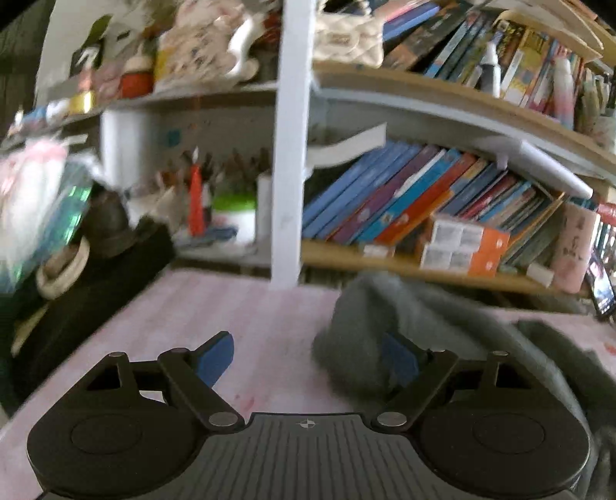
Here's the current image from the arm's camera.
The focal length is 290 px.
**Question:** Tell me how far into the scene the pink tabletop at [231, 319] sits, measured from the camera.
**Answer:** About 33.9 cm

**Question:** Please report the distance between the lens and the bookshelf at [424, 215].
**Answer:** About 43.9 cm

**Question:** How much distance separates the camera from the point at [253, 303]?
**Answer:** About 37.8 cm

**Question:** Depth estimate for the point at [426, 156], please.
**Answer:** About 41.8 cm

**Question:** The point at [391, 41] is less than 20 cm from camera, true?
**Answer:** No

